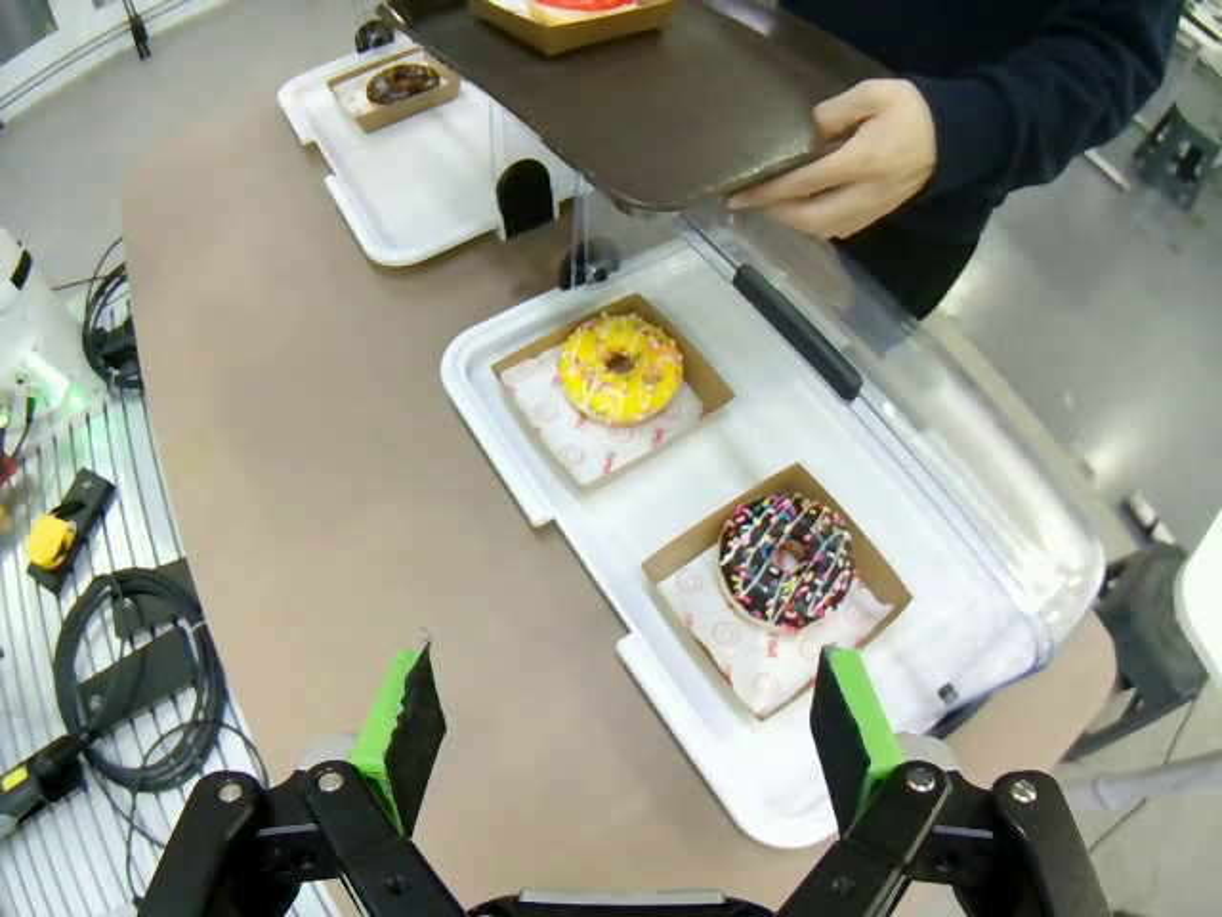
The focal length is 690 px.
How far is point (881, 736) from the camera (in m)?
0.101
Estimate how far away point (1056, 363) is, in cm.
176.7
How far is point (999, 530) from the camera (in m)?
0.291
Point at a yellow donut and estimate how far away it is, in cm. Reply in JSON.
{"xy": [621, 367], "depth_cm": 52.5}
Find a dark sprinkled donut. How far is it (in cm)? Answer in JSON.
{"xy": [401, 81], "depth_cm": 73.2}
